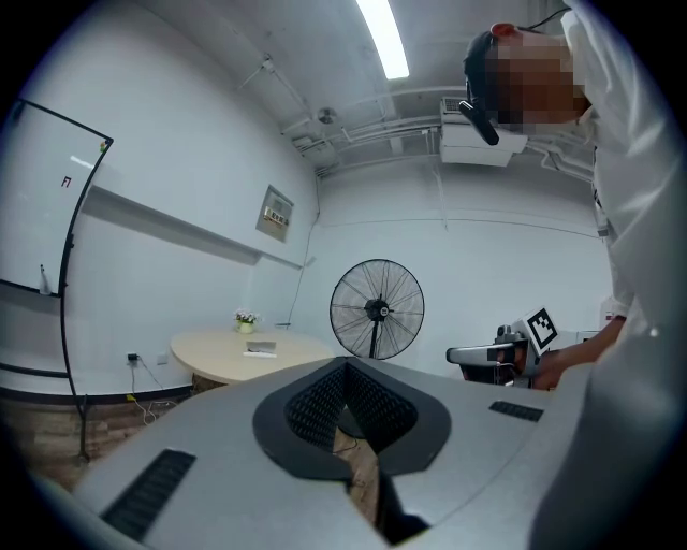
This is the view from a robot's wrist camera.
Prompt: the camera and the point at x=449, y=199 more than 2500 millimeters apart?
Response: no

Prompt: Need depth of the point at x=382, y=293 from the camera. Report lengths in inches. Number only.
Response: 48.7

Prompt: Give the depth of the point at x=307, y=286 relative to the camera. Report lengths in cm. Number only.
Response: 217.1

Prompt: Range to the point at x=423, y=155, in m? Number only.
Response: 1.745

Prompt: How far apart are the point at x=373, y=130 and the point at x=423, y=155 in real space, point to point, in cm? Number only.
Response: 74.6

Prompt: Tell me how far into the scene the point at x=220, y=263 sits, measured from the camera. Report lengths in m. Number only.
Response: 1.321

